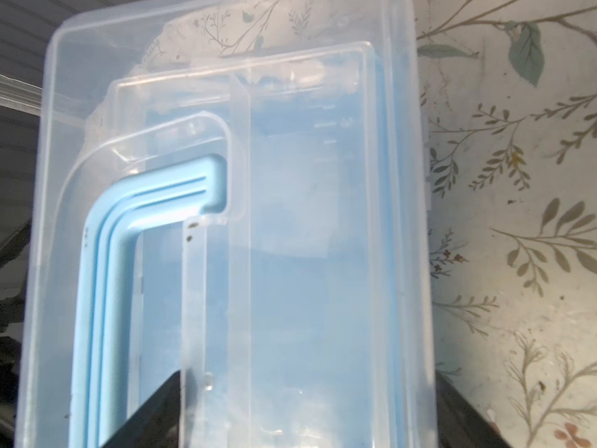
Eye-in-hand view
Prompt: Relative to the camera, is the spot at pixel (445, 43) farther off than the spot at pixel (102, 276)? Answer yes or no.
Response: Yes.

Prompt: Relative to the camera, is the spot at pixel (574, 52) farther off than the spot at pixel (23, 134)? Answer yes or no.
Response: No.

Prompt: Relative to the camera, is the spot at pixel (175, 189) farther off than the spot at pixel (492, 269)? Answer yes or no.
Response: No.

